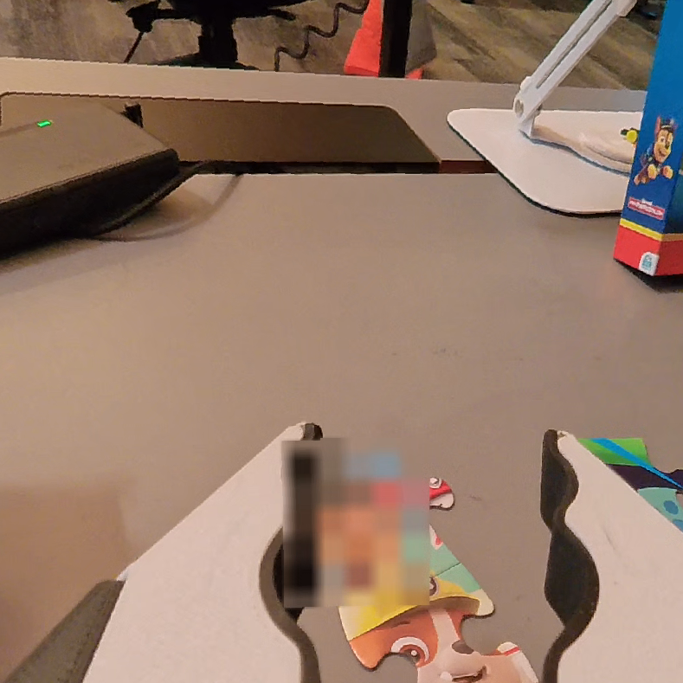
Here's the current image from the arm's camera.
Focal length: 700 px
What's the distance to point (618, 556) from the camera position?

90 millimeters

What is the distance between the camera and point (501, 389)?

297 millimeters

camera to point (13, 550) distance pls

215 millimeters

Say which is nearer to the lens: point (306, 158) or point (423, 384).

Point (423, 384)

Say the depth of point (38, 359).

292 millimeters

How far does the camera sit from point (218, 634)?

82 millimeters

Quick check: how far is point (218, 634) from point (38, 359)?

232 millimeters

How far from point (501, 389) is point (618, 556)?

210 millimeters

